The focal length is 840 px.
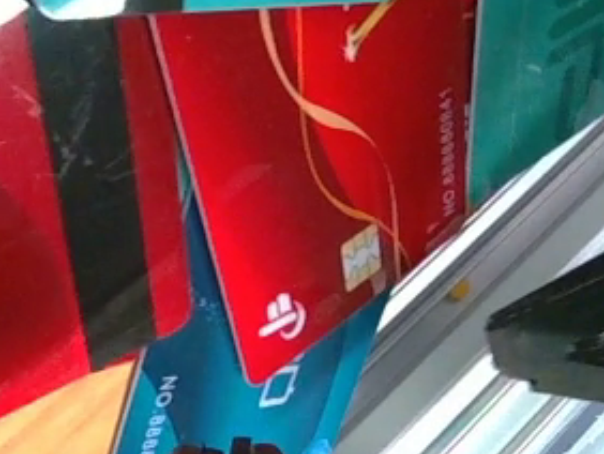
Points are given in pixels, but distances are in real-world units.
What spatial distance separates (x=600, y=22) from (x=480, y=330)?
7.2 cm

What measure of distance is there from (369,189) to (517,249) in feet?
0.267

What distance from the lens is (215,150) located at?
111 millimetres

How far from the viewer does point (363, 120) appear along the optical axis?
0.130 meters

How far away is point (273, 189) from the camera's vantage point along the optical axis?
0.122 meters

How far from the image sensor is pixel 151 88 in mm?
102

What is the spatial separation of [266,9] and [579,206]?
0.421 feet

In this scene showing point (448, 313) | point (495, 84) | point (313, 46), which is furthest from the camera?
point (448, 313)

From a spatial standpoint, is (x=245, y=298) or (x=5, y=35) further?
(x=245, y=298)

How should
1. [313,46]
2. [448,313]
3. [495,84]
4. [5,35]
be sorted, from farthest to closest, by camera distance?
[448,313], [495,84], [313,46], [5,35]

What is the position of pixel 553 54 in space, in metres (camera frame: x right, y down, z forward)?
(0.046, -0.032, 0.159)

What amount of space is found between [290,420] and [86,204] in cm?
6.9

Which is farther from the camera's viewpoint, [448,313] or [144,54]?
[448,313]

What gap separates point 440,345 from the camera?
194 millimetres

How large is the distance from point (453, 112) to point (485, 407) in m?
0.086

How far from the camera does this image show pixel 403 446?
0.186 m

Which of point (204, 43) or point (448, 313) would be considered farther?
point (448, 313)

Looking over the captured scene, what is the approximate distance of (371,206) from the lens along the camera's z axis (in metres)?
0.140

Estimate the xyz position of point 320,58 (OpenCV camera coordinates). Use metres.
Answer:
(0.002, -0.024, 0.117)

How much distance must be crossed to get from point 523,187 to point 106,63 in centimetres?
13.4

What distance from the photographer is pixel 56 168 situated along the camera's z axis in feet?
0.320

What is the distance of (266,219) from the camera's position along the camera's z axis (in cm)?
12.4

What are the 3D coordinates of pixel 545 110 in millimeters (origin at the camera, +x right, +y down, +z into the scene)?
(46, -23, 166)
